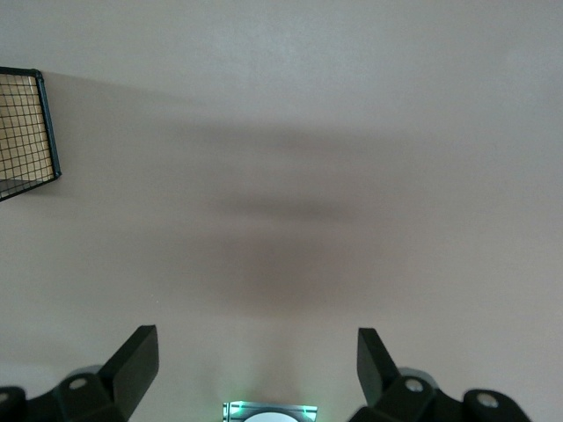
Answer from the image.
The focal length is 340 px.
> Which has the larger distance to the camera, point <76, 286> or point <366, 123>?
Point <76, 286> is further.
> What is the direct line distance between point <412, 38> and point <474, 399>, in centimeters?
Somewhere around 49 centimetres.
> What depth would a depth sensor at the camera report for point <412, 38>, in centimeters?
Estimated at 47 centimetres.
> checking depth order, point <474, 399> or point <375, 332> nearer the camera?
Point <474, 399> is closest.
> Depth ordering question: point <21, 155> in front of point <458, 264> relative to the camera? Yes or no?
Yes.
